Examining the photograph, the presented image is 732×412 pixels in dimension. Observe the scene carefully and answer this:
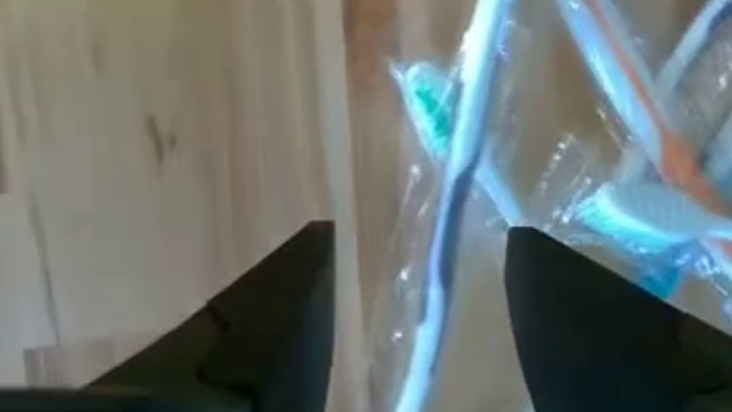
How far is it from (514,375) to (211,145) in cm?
10.8

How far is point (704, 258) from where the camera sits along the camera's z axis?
18.6cm

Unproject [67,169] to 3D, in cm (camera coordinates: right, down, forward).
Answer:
(-7.4, -0.9, 16.3)

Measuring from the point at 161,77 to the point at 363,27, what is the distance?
0.177 feet

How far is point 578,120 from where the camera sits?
0.186 metres

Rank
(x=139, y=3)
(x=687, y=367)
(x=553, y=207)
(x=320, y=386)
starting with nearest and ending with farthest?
1. (x=687, y=367)
2. (x=320, y=386)
3. (x=139, y=3)
4. (x=553, y=207)

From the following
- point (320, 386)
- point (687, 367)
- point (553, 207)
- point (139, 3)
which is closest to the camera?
point (687, 367)

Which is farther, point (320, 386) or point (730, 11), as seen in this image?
point (730, 11)

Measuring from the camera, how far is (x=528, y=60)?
0.183 metres

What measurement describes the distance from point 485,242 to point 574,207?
26 mm

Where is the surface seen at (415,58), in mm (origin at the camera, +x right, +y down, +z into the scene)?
(13, -40, 179)

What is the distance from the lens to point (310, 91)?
0.571 feet

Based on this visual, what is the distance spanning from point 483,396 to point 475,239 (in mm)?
45

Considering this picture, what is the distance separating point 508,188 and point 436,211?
21mm

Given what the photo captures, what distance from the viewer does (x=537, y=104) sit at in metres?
0.185

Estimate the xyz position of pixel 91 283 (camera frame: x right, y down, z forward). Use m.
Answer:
(-0.069, 0.019, 0.169)

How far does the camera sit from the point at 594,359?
75mm

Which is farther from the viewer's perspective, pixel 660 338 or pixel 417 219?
pixel 417 219

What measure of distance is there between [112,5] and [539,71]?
0.374 ft

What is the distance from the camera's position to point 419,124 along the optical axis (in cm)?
18.2

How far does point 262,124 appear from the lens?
17.3cm

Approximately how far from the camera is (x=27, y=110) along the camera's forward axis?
6.27 inches

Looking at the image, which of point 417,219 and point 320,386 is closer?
point 320,386
